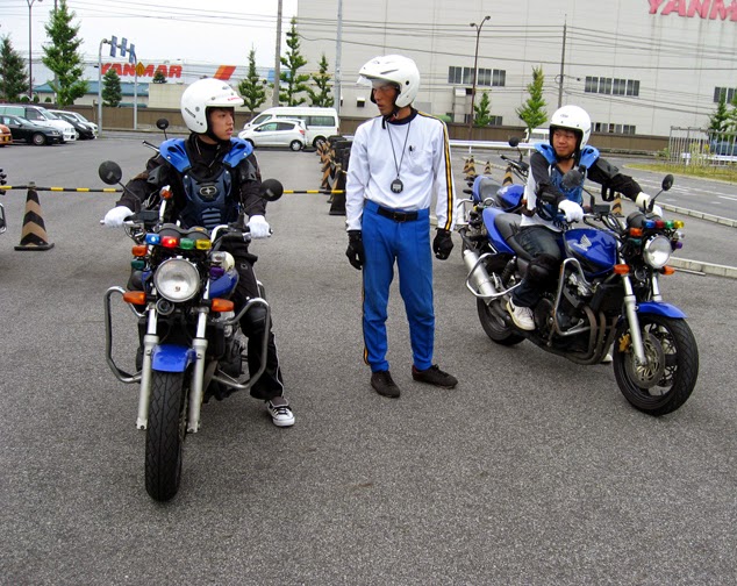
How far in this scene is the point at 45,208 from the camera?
529 inches

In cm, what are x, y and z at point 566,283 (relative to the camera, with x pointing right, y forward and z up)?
(138, 550, 7)

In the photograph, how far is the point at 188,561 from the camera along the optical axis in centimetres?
314

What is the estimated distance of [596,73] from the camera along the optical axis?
77.8m

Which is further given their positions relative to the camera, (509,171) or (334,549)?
(509,171)

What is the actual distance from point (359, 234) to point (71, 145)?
34.1 meters

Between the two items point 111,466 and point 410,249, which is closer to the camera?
point 111,466

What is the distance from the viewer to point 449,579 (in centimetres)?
307

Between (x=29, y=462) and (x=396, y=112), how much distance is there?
294 cm

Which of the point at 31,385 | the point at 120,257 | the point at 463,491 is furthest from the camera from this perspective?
the point at 120,257

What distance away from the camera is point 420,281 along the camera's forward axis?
5.17 metres

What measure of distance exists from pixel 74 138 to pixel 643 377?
3859 cm

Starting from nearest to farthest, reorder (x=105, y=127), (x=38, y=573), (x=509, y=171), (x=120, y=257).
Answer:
(x=38, y=573) < (x=120, y=257) < (x=509, y=171) < (x=105, y=127)

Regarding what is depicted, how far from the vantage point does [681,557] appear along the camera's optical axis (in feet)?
10.8

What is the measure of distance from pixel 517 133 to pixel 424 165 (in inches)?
2745

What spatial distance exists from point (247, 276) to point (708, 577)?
106 inches

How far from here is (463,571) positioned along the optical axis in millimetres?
3131

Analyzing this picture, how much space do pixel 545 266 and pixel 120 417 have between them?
299 cm

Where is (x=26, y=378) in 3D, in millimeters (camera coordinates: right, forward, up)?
(-2242, 5176, -560)

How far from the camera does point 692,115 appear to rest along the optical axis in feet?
259

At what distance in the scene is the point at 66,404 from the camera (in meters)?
4.77

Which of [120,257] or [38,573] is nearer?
[38,573]

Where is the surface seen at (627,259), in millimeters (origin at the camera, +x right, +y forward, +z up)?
(1667, 5094, 214)
